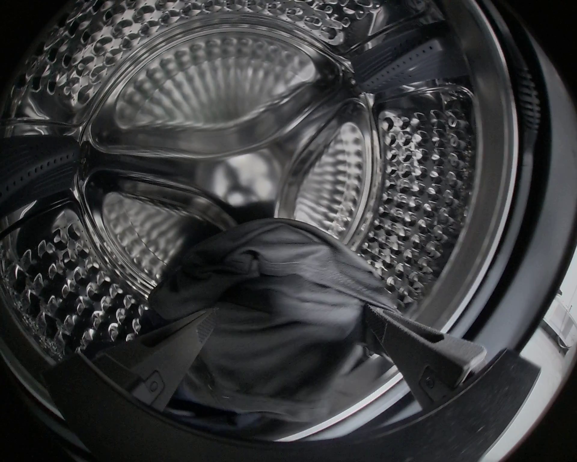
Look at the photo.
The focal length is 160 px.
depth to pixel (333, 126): 19.6 cm
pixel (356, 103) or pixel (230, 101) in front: Pixel (230, 101)
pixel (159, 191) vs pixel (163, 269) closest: Pixel (159, 191)
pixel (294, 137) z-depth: 17.4 cm
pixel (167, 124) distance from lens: 12.5 cm
